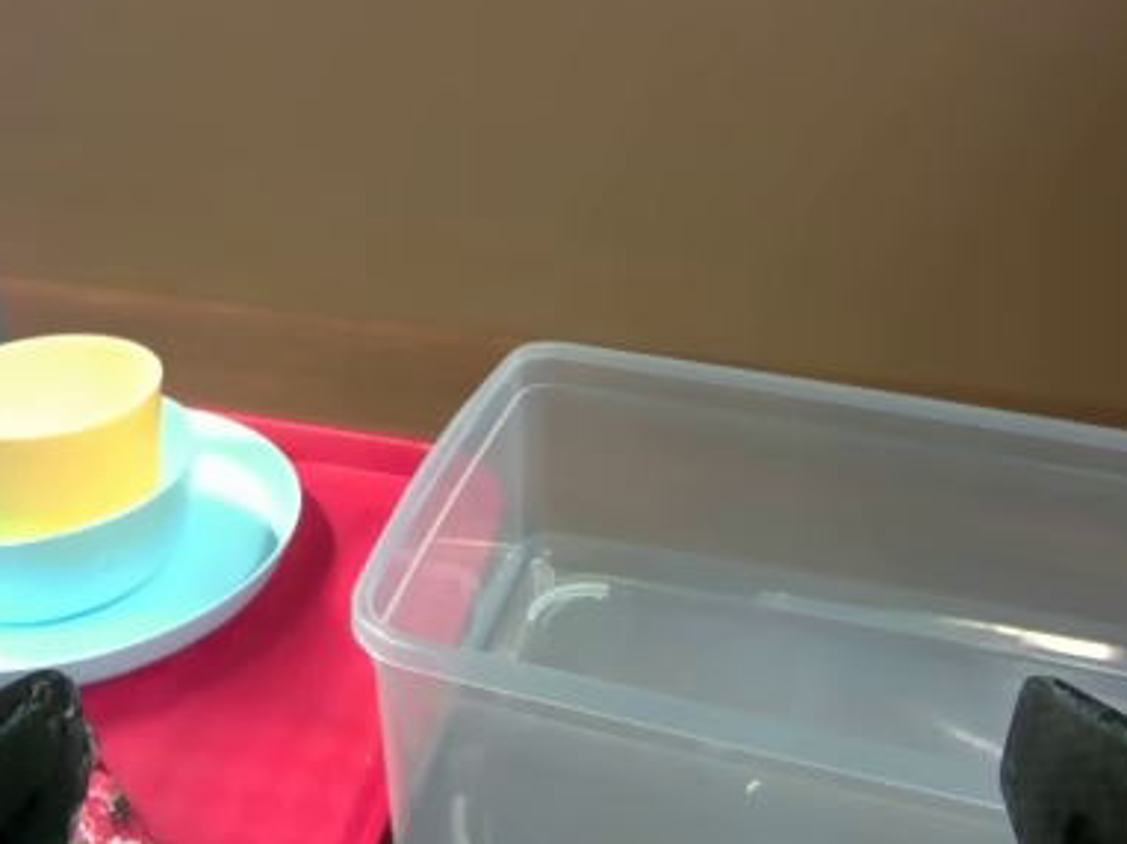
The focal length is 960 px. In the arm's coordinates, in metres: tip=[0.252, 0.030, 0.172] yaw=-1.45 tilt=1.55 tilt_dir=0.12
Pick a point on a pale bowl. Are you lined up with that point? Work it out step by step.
Pale bowl: pixel (25, 550)
Where the gripper would land, going straight down: below the picture
Gap right in the picture ~ -0.167 m
Gap up in the picture ~ 0.189 m
Picture right, in the arm's axes = (cos(yaw), sin(yaw)) = (cos(-1.45), sin(-1.45)) = (0.121, -0.993)
Picture up, in the arm's axes = (-sin(yaw), cos(yaw)) = (0.993, 0.121)
Move = gap right * picture right + gap up * picture up = -0.167 * (0.121, -0.993) + 0.189 * (0.993, 0.121) = (0.167, 0.189) m
New position = tip + move = (0.252, 0.030) + (0.167, 0.189) = (0.419, 0.219) m
Length of the move = sqrt(0.167**2 + 0.189**2) = 0.252 m
Lined up (within 0.02 m)? 0.252 >= 0.02, so no
